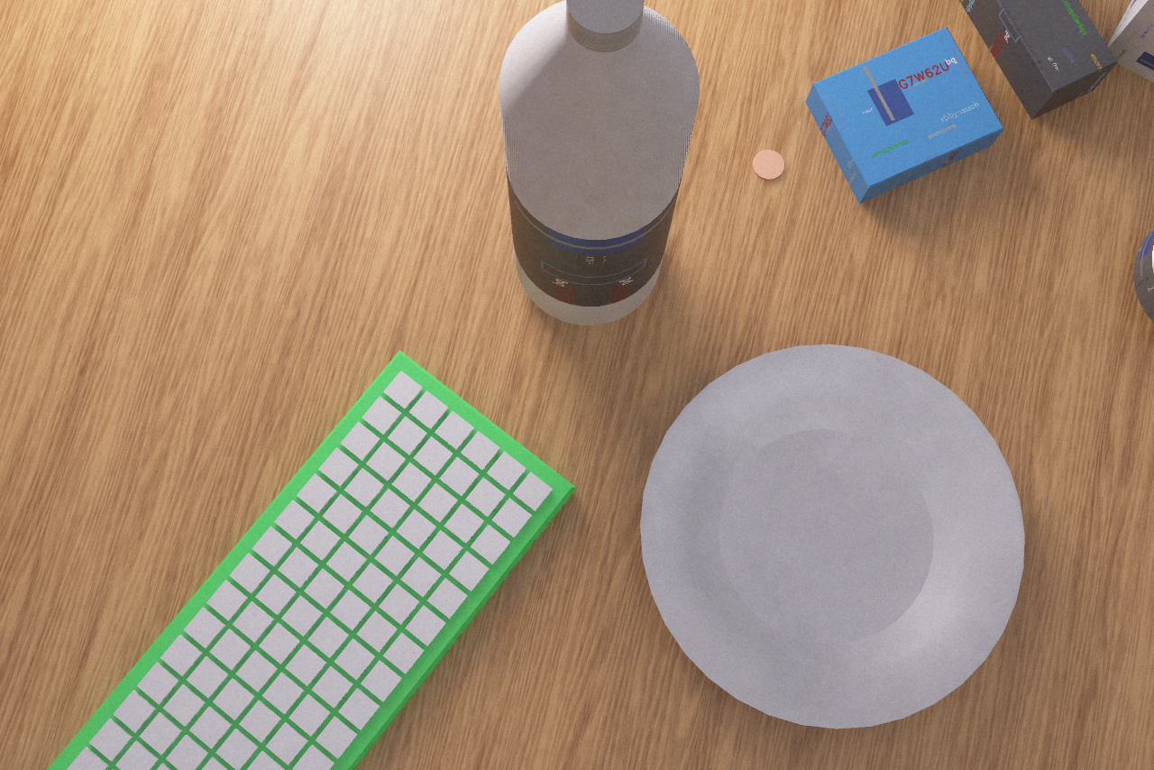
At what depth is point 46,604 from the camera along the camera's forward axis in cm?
78.5

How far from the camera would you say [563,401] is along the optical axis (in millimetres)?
815

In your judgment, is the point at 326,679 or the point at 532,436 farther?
the point at 532,436

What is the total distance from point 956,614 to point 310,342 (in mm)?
402

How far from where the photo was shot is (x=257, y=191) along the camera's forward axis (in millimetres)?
842

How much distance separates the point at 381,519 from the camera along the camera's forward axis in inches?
30.74

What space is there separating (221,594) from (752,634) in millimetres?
296

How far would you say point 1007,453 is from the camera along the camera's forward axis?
2.662ft

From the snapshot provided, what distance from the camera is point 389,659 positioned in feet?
2.505

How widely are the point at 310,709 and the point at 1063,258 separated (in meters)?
0.512

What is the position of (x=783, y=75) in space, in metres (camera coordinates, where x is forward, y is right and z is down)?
(0.863, 0.128, -0.192)

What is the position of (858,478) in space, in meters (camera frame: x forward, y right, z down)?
(0.803, 0.162, 0.054)

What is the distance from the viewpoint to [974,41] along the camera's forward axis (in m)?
0.870

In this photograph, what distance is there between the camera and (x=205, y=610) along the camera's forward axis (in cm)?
76.8

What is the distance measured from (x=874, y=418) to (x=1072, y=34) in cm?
25.9
